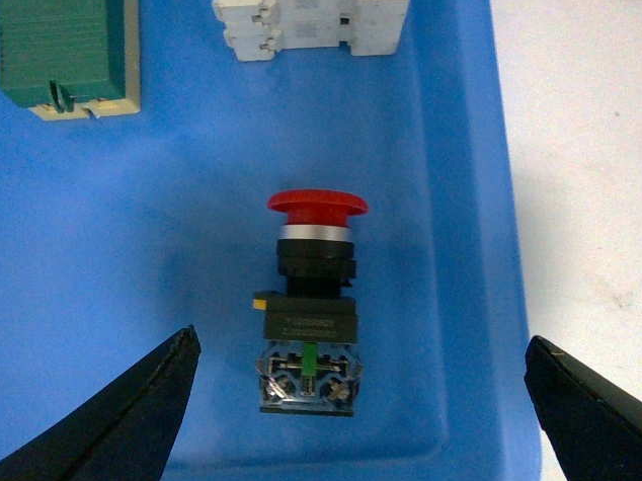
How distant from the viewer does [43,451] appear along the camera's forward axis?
0.199ft

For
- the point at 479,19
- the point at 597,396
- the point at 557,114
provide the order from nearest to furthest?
the point at 597,396 < the point at 479,19 < the point at 557,114

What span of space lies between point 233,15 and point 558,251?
173mm

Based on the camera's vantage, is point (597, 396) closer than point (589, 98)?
Yes

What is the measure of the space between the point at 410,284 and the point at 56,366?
0.506ft

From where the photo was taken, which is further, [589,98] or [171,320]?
[589,98]

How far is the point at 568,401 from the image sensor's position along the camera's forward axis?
0.08m

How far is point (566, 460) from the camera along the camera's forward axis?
0.09 metres

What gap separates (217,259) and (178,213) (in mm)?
28

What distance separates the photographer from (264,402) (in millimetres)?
138

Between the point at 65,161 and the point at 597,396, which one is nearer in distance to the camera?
the point at 597,396

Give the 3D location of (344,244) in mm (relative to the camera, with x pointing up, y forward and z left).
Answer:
(-2, 146, -9)

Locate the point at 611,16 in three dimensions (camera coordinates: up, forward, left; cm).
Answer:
(11.3, 20.5, -14.6)

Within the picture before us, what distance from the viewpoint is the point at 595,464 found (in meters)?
0.08

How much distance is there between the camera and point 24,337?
0.559ft

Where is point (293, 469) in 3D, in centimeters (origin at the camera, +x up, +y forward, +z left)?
(-9.1, 15.8, 1.1)

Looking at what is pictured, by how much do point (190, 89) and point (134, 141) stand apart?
0.04 metres

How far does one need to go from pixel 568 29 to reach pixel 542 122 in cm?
5.3

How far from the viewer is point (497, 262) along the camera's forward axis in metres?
0.15

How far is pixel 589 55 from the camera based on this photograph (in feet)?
0.66

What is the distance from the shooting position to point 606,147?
193 millimetres

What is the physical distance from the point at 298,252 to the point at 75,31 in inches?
4.91

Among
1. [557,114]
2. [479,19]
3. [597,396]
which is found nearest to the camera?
[597,396]
